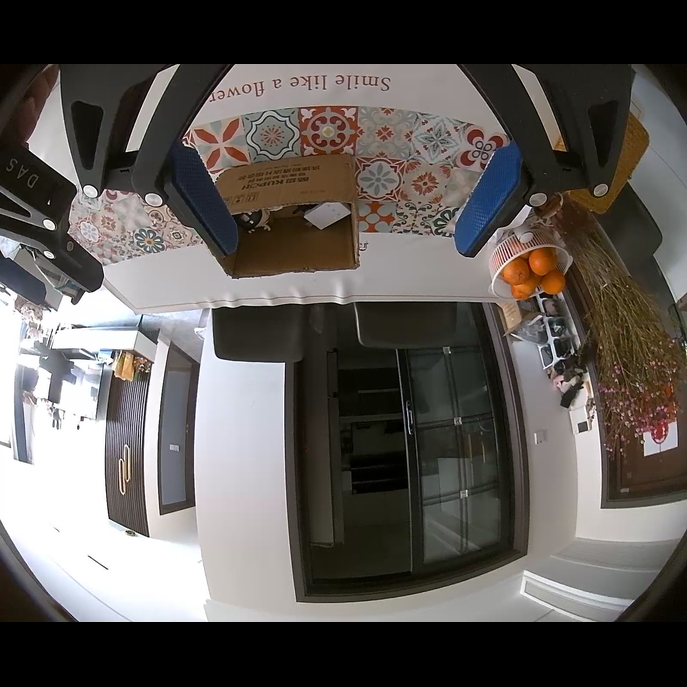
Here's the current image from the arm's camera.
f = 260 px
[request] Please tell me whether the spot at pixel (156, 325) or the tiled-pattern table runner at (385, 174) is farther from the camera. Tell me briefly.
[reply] Farther: the spot at pixel (156, 325)
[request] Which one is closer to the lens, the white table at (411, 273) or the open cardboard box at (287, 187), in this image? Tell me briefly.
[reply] The open cardboard box.
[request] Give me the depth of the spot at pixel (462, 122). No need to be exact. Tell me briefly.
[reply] Roughly 310 mm.
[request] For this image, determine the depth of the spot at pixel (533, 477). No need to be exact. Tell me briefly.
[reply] 1273 mm.
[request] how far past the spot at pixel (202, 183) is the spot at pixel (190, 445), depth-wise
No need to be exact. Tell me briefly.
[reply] Around 2989 mm, I think.
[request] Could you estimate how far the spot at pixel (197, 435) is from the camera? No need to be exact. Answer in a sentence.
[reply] I'd estimate 1371 mm.
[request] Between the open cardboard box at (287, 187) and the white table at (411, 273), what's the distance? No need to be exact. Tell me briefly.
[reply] Around 468 mm, point to point.
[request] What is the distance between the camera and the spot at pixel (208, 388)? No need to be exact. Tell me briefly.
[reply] About 1509 mm.
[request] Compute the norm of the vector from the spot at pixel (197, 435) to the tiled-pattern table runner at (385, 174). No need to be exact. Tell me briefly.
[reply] Estimated: 1671 mm.
